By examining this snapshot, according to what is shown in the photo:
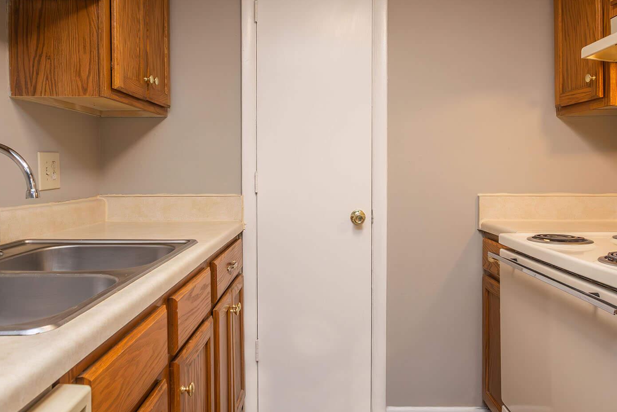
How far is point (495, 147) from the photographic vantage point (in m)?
2.11

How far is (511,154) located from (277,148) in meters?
1.03

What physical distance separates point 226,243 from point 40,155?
71cm

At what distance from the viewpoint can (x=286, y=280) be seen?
2.12 m

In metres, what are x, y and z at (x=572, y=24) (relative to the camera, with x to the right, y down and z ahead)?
(1.07, -0.74, 1.92)

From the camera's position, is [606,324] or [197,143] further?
[197,143]

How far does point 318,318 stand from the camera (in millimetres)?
2135

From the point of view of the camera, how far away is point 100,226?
192 centimetres

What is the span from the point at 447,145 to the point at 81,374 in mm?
1764

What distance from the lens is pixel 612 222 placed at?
2.08 m

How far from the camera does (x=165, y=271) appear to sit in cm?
105

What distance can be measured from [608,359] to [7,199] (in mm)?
1681

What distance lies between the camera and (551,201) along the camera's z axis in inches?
83.6

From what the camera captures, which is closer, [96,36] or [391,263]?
[96,36]

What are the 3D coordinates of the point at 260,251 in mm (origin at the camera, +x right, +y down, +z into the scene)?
(-214, 197, 2117)

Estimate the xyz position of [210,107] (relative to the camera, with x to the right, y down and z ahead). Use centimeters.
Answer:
(-44, -43, 209)

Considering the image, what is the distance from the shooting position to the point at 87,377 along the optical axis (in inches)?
27.7

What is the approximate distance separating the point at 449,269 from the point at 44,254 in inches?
62.2

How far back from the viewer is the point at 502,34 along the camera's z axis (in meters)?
2.08

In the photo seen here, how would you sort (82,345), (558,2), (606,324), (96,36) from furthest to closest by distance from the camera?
1. (558,2)
2. (96,36)
3. (606,324)
4. (82,345)

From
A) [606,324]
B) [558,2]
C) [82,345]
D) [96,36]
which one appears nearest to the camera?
[82,345]

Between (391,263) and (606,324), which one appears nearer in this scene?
(606,324)

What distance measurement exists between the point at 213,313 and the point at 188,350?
0.31 meters
